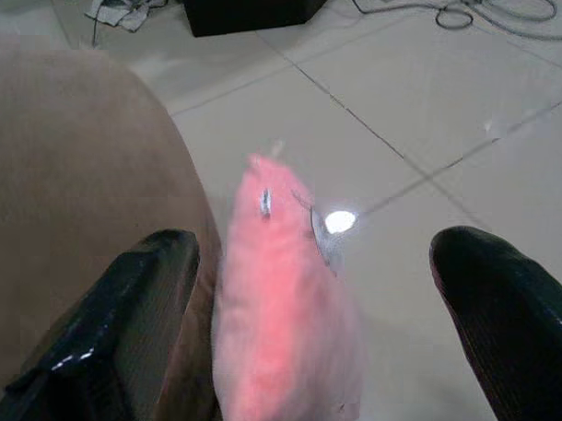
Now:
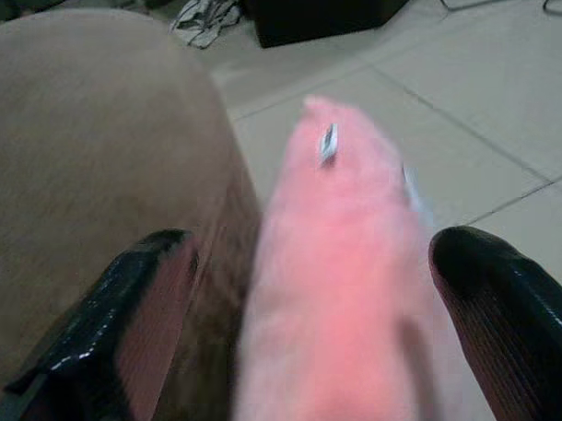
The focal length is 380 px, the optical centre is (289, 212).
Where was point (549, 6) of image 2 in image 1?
[440, 21]
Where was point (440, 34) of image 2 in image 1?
[354, 37]
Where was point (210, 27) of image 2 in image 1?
[138, 7]
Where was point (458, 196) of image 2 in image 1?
[362, 189]
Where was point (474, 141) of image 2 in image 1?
[375, 141]
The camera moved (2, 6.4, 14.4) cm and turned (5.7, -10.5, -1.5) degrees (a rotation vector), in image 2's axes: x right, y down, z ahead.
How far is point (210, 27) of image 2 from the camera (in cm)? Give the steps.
Match in image 1: (138, 7)
Lens distortion: small
Without the rotation = (138, 7) rotated by (-5.7, 10.5, 1.5) degrees = (223, 60)
Shift in y = 60 - 27 = 33 px
Pixels from centre = 60 - 212 = -152 px
Depth = (focal length × move down - pixels from centre × move ahead) / shift = (380 × 6.4 - (-152) × 14.4) / 33 = (2432 - (-2188.8)) / 33 = 4620.8 / 33 = 140.0 cm
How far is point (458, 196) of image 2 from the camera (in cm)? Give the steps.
Match in image 1: (362, 189)
Lens distortion: small
Without the rotation = (362, 189) rotated by (-5.7, 10.5, 1.5) degrees = (438, 230)
Shift in y = 230 - 196 = 34 px
Pixels from centre = 230 - 212 = 18 px
Depth = (focal length × move down - pixels from centre × move ahead) / shift = (380 × 6.4 - 18 × 14.4) / 34 = (2432 - 259.2) / 34 = 2172.8 / 34 = 63.9 cm
